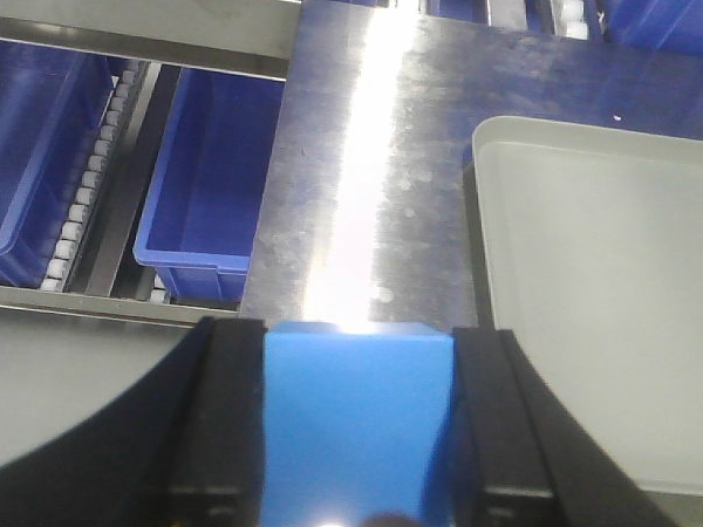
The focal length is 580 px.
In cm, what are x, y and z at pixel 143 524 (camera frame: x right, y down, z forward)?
(-2.4, 3.0, 6.8)

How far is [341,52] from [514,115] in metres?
0.136

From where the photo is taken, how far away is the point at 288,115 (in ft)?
1.264

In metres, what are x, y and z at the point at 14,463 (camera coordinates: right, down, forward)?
(-0.040, 0.024, 0.071)

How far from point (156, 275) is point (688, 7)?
739 mm

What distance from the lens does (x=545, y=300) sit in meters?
0.321

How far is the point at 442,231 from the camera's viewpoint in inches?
13.55

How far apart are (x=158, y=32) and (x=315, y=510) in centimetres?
50.2

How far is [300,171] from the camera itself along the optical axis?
1.172ft

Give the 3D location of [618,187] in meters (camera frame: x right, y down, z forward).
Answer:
(0.171, -0.049, 0.378)

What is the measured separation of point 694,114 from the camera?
1.468 feet

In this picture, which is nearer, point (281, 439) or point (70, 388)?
point (281, 439)

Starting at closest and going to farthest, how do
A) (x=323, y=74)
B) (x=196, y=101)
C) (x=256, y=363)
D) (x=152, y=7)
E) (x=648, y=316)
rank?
(x=256, y=363) < (x=648, y=316) < (x=323, y=74) < (x=152, y=7) < (x=196, y=101)

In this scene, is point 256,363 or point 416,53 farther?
point 416,53

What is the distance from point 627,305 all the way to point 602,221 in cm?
5.9

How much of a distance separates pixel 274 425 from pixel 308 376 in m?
0.010

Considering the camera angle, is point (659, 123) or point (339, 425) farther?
point (659, 123)

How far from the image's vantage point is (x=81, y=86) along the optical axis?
2.881ft

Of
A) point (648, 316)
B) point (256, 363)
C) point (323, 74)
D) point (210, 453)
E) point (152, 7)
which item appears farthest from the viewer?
point (152, 7)

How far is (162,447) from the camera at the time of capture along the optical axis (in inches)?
2.93

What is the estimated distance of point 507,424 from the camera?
0.290ft

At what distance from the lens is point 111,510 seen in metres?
0.062

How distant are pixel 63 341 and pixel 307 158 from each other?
82.2cm
